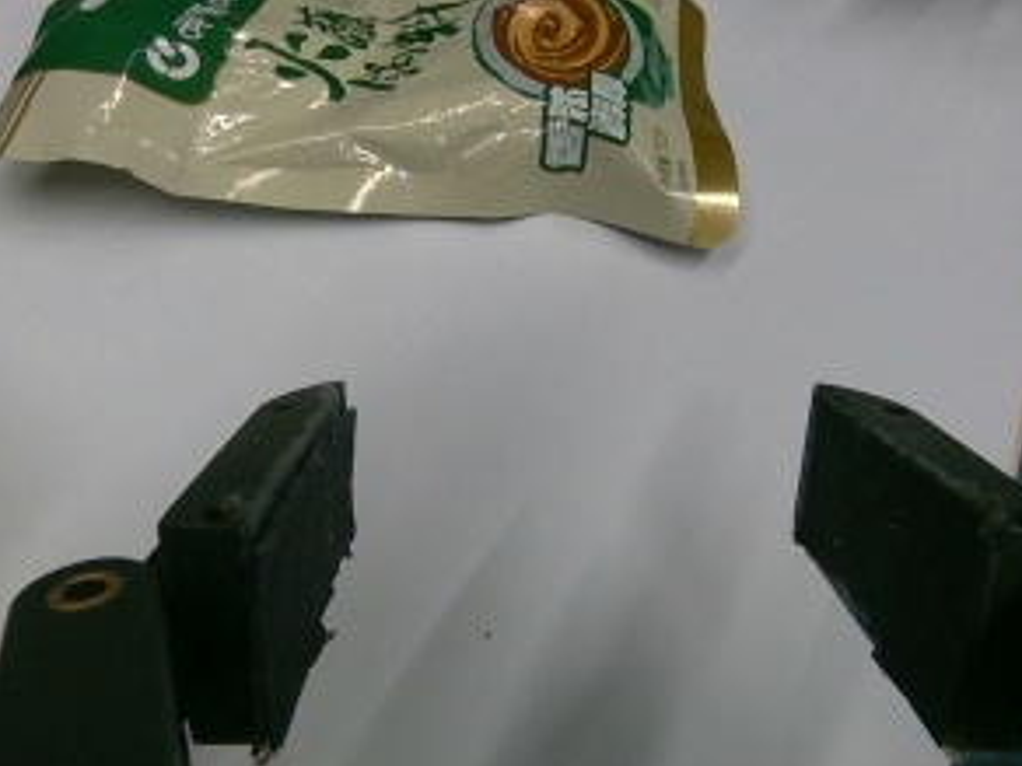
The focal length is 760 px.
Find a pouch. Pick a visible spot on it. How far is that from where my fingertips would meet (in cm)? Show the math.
Where the fingertips would meet: at (576, 439), depth ≈ 11.4 cm
Pouch: at (383, 89), depth ≈ 19.7 cm
Ahead = object depth − fingertip depth = 19.7 − 11.4 = 8.3 cm
Right of the fingertips ≈ -4.3 cm
Down from the fingertips ≈ -8.5 cm
Total distance = √(ahead² + right² + down²) = √(8.3² + (-4.3)² + (-8.5)²) = 12.6 cm
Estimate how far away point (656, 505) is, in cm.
15.0
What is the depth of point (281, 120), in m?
0.192
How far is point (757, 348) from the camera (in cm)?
17.3
